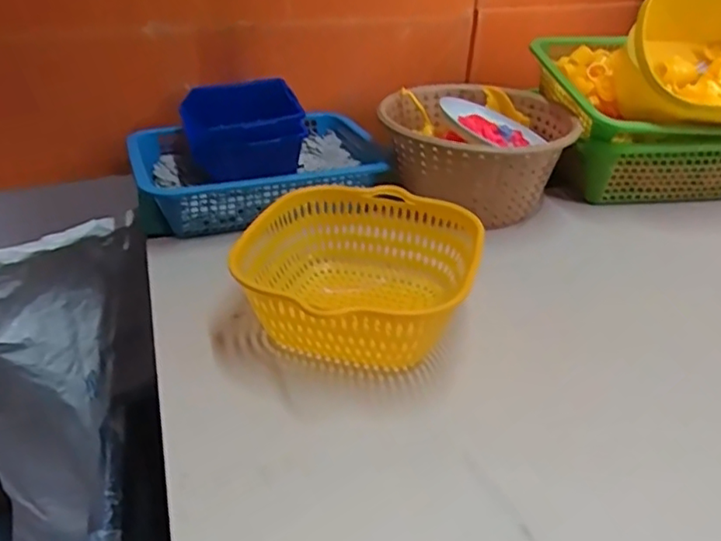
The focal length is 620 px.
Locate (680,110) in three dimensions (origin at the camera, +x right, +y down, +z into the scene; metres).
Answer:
(0.360, -0.180, 0.700)

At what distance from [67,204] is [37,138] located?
135 millimetres

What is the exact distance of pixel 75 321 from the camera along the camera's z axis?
0.832 m

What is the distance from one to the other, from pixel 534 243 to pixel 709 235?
0.237 metres

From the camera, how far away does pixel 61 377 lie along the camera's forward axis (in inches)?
31.76

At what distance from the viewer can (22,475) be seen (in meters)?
0.941

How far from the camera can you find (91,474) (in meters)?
0.914

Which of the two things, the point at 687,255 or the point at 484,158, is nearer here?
the point at 484,158

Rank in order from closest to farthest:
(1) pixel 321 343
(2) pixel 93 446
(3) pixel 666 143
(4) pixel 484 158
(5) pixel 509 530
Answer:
(5) pixel 509 530 < (1) pixel 321 343 < (4) pixel 484 158 < (3) pixel 666 143 < (2) pixel 93 446

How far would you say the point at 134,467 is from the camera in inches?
31.78

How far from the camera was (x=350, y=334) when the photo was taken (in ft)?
1.518

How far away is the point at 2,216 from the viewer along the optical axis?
0.775m

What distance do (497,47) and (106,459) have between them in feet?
2.631

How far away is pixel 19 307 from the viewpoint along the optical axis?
29.31 inches

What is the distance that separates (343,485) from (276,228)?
278mm

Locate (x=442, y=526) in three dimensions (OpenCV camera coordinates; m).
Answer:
(0.051, 0.160, 0.389)

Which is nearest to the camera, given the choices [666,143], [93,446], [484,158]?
[484,158]

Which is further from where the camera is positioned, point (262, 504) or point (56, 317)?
point (56, 317)

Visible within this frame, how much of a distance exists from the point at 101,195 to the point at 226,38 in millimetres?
265

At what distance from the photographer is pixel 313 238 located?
627 millimetres

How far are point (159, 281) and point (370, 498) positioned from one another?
0.376m

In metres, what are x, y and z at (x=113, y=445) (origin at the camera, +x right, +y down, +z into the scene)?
(-0.330, 0.233, 0.829)

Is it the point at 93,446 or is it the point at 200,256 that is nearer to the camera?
the point at 200,256
